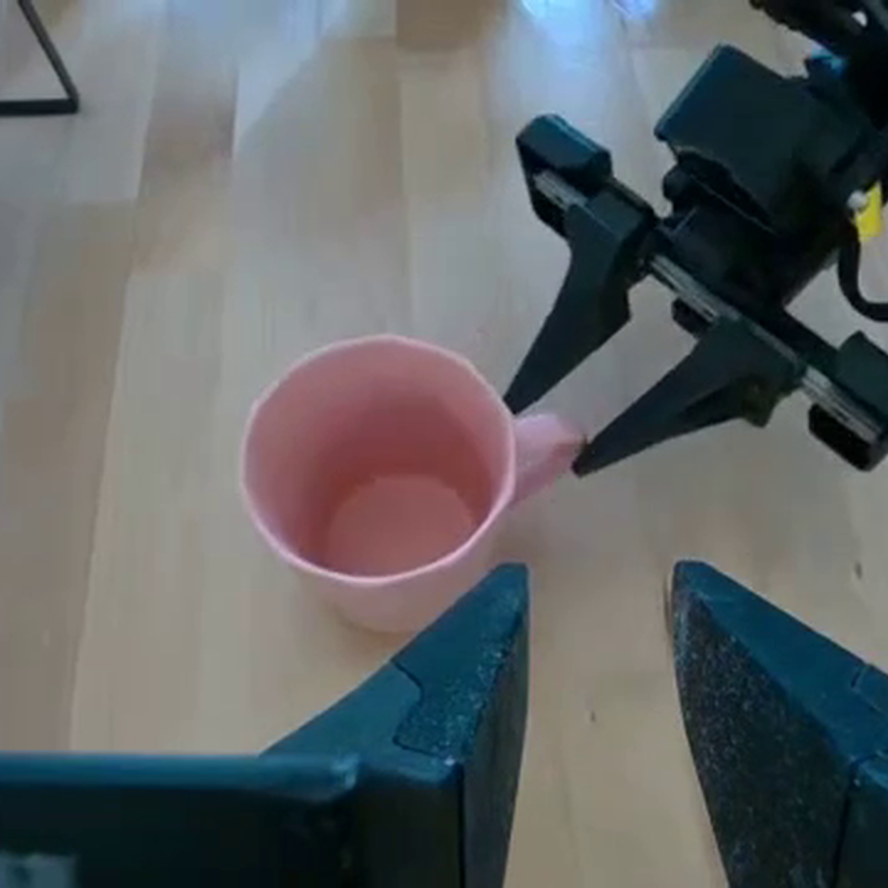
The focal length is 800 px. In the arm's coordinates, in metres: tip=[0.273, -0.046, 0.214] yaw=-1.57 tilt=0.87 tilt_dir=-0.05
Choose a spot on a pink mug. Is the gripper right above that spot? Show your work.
Pink mug: pixel (393, 460)
Going straight down, the gripper lands at: (520, 796)
Offset right in the picture ≈ -0.056 m
Offset up in the picture ≈ 0.130 m
Picture right, in the arm's axes = (cos(yaw), sin(yaw)) = (cos(-1.57), sin(-1.57)) = (0.001, -1.000)
Picture up, in the arm's axes = (-sin(yaw), cos(yaw)) = (1.000, 0.001)
Move = offset right * picture right + offset up * picture up = -0.056 * (0.001, -1.000) + 0.130 * (1.000, 0.001) = (0.130, 0.056) m
New position = tip + move = (0.273, -0.046) + (0.130, 0.056) = (0.403, 0.010) m
Distance to move = sqrt(0.130^2 + 0.056^2) = 0.142 m
Lined up (within 0.02 m)? 0.142 >= 0.02, so no
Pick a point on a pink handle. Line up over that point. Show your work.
Pink handle: pixel (551, 440)
Going straight down, the gripper lands at: (520, 796)
Offset right in the picture ≈ 0.008 m
Offset up in the picture ≈ 0.116 m
Picture right, in the arm's axes = (cos(yaw), sin(yaw)) = (cos(-1.57), sin(-1.57)) = (0.001, -1.000)
Picture up, in the arm's axes = (-sin(yaw), cos(yaw)) = (1.000, 0.001)
Move = offset right * picture right + offset up * picture up = 0.008 * (0.001, -1.000) + 0.116 * (1.000, 0.001) = (0.116, -0.008) m
New position = tip + move = (0.273, -0.046) + (0.116, -0.008) = (0.389, -0.054) m
Distance to move = sqrt(0.116^2 + (-0.008)^2) = 0.116 m
Lined up before moving (within 0.02 m)? 0.116 >= 0.02, so no
